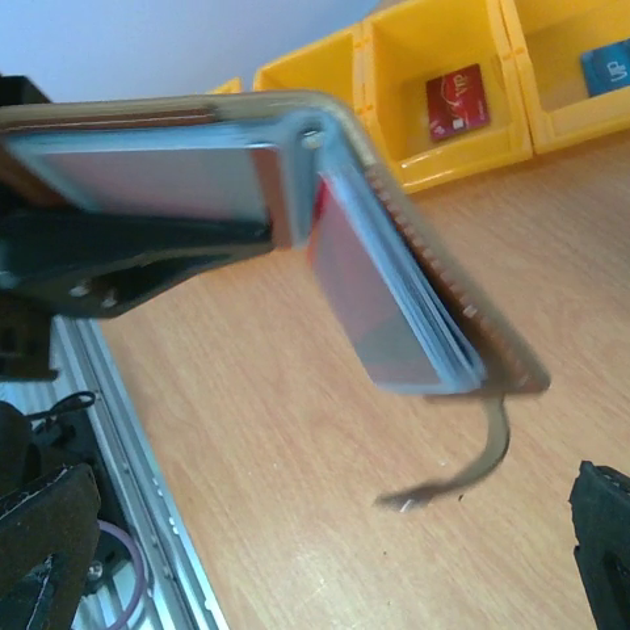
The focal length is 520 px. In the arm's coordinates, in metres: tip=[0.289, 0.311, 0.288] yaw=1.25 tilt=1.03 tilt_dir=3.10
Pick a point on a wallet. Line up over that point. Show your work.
Wallet: pixel (285, 160)
Where the gripper would land: (522, 571)
Offset right in the picture ≈ -0.002 m
Offset up in the picture ≈ 0.068 m
Picture right, in the arm's axes = (cos(yaw), sin(yaw)) = (cos(1.25), sin(1.25)) = (0.315, 0.949)
Picture up, in the arm's axes = (-sin(yaw), cos(yaw)) = (-0.949, 0.315)
Move = offset right · picture right + offset up · picture up = -0.002 · (0.315, 0.949) + 0.068 · (-0.949, 0.315) = (-0.065, 0.020) m
Goal = tip + move = (0.289, 0.311) + (-0.065, 0.020) = (0.224, 0.331) m
Length of the move = √((-0.065)² + 0.020²) = 0.068 m
Lined up already (within 0.02 m)? 0.068 ≥ 0.02, so no
